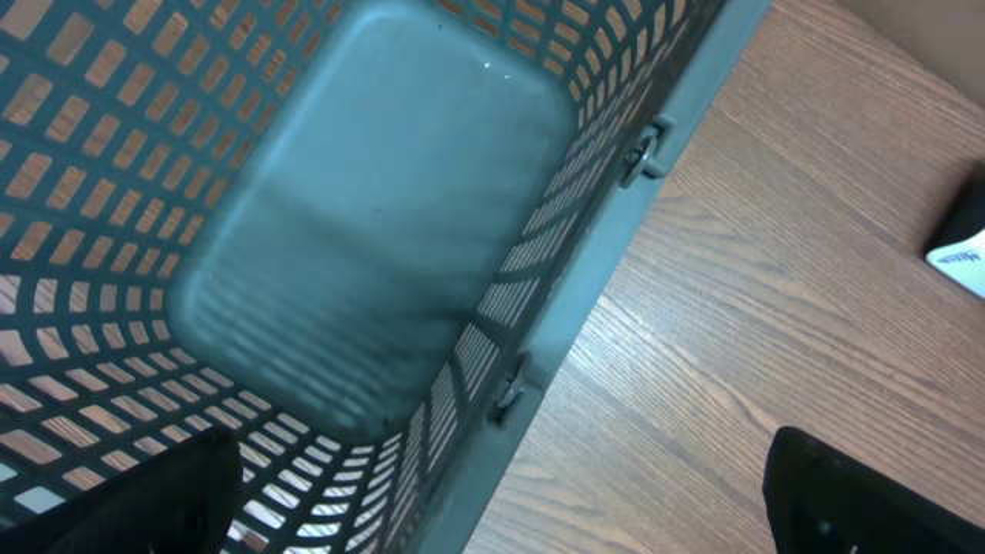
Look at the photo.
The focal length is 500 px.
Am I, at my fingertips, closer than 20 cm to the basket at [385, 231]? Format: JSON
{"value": false}

